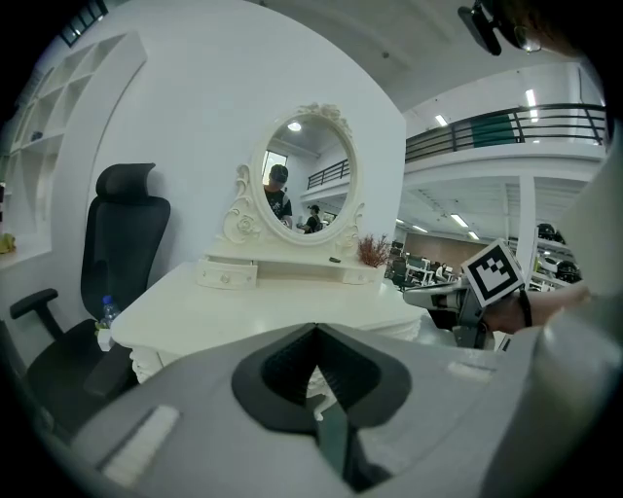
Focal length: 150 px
**Question:** Give me the range from the camera to the spot at pixel (371, 150).
**Answer:** around 71.8 centimeters

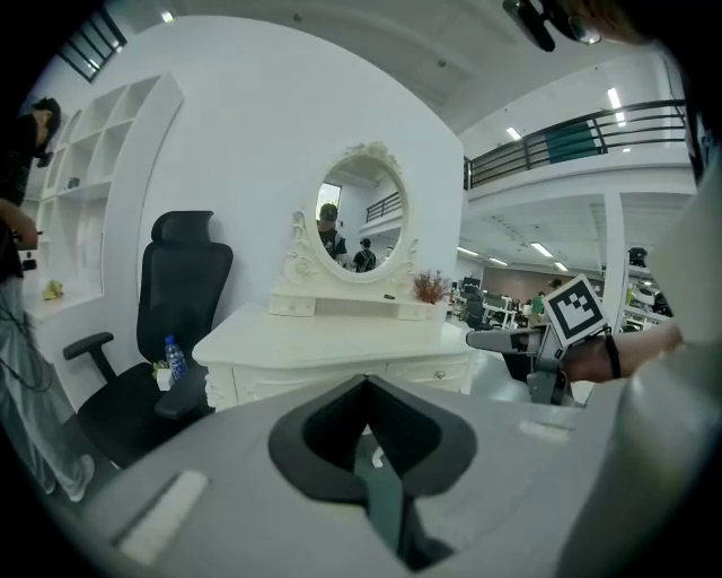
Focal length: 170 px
**Question:** Give me the range from the camera to the spot at pixel (428, 226).
**Answer:** around 88.9 centimeters

